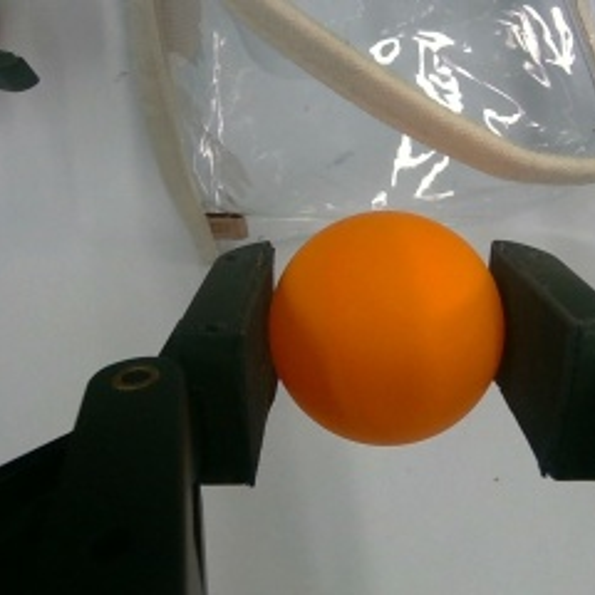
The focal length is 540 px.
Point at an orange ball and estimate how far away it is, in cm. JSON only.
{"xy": [385, 321], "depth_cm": 8.4}
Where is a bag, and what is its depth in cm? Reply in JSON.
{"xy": [544, 120], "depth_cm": 30.2}
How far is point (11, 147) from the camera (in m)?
0.311
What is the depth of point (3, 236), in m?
0.305
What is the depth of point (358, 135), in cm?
30.5
